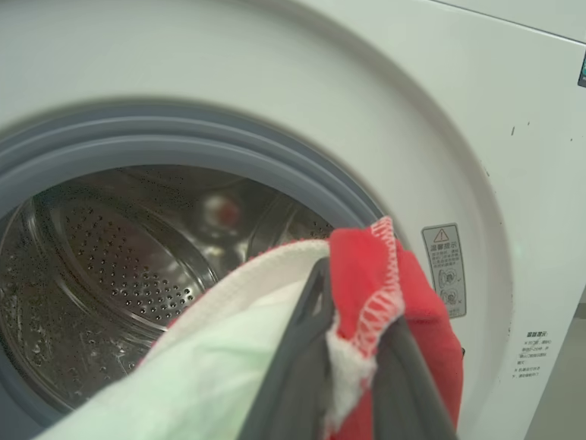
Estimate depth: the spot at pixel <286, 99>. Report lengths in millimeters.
193 millimeters
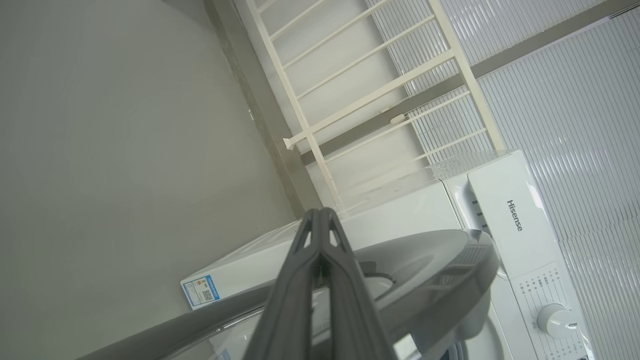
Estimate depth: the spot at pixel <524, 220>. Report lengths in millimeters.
347 millimeters
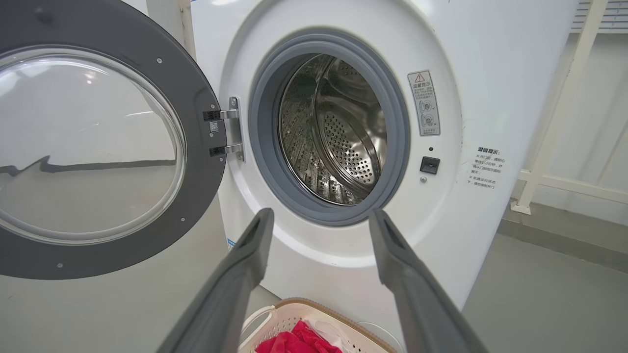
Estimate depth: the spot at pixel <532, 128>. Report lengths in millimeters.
242 millimeters
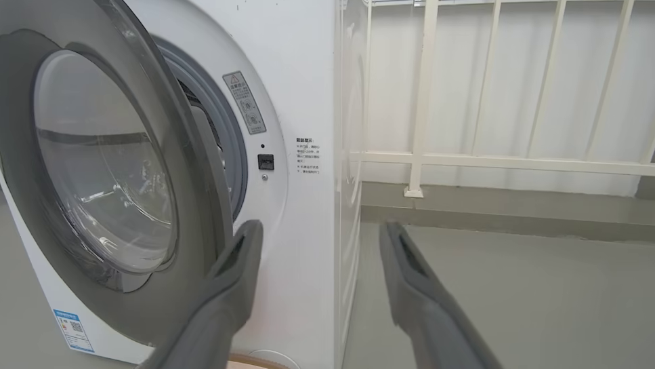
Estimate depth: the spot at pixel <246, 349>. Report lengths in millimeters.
564 millimeters
